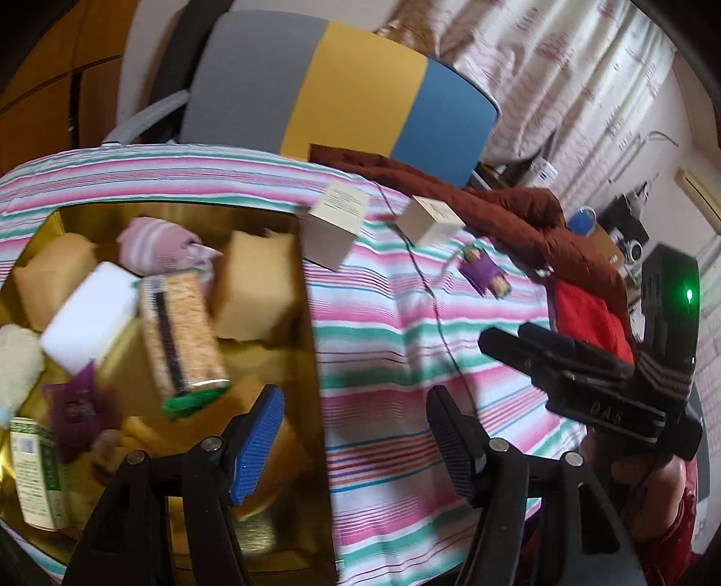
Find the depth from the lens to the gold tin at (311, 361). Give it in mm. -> 160 mm
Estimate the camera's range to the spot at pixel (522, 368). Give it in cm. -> 13 cm
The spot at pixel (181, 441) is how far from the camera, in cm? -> 12 cm
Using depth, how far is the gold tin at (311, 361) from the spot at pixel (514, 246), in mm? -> 536 mm
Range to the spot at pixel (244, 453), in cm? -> 7 cm
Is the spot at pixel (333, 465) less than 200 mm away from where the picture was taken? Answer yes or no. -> yes
